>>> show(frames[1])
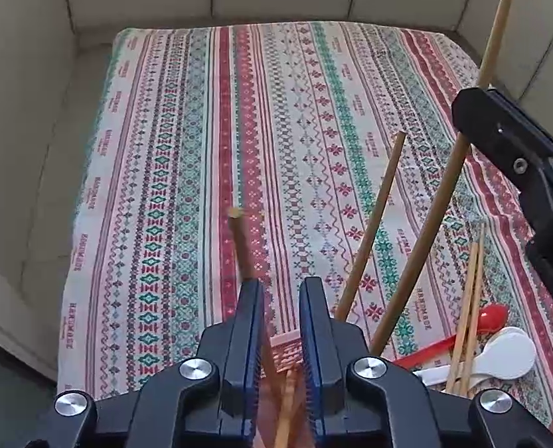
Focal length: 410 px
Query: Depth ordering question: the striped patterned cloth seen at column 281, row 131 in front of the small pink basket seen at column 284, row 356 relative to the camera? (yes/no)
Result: no
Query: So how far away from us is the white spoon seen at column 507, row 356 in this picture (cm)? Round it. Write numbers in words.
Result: thirty-three centimetres
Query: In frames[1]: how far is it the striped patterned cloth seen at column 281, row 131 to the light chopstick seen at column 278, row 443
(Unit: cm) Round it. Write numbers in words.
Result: thirty-five centimetres
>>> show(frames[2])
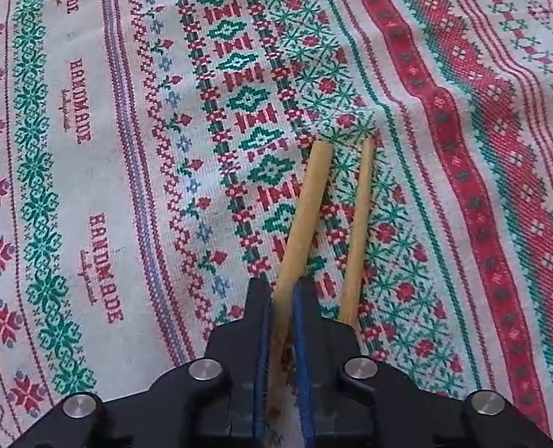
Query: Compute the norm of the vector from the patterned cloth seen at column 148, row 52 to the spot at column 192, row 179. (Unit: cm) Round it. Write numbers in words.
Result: six centimetres
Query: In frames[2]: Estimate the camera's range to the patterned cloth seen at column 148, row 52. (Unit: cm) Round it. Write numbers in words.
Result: fifteen centimetres
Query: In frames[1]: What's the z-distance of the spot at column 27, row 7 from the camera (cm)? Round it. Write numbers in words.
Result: sixty-three centimetres
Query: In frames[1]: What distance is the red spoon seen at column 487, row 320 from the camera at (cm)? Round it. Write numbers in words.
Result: thirty-five centimetres
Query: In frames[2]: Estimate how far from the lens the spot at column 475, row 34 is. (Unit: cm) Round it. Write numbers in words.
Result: sixteen centimetres
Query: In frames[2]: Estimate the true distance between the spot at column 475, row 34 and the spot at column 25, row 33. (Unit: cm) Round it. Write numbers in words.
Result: twenty-one centimetres
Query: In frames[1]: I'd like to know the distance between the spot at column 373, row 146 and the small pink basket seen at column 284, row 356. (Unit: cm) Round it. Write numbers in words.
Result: thirty-two centimetres
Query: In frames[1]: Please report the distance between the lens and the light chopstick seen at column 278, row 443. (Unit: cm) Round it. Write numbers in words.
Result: twenty centimetres
